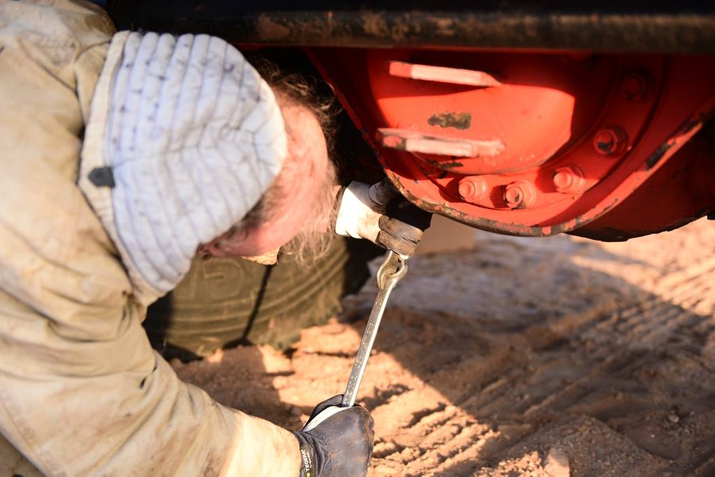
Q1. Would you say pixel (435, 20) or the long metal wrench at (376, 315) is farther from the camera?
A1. The long metal wrench at (376, 315), it's more distant.

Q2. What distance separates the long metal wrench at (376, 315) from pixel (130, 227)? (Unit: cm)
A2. They're about 37.2 cm apart.

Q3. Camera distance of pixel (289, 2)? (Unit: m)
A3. Pixel (289, 2) sits about 1.134 m away.

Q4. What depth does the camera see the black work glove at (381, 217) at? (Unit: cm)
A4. Its depth is about 133.3 cm.

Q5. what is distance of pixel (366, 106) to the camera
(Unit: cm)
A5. Around 123.2 cm.

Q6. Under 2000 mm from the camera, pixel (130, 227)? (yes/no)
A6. Yes

